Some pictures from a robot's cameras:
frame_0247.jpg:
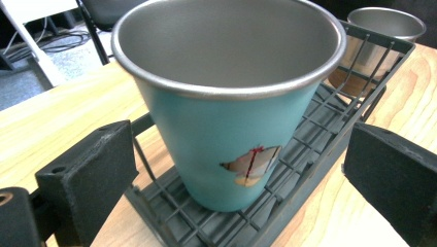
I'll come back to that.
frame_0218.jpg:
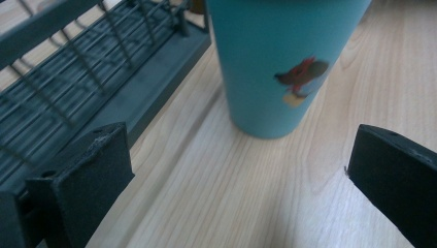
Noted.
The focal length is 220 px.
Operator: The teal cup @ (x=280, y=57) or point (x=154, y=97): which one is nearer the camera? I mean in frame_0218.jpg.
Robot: teal cup @ (x=280, y=57)
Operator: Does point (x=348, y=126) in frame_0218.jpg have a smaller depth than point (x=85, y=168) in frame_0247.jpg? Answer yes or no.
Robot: No.
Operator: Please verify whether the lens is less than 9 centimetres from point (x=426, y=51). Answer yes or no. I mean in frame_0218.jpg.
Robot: No.
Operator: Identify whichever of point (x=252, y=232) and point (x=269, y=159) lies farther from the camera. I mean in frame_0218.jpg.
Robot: point (x=269, y=159)
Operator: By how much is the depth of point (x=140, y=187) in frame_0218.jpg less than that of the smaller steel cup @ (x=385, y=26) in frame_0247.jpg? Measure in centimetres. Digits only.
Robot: 11.7
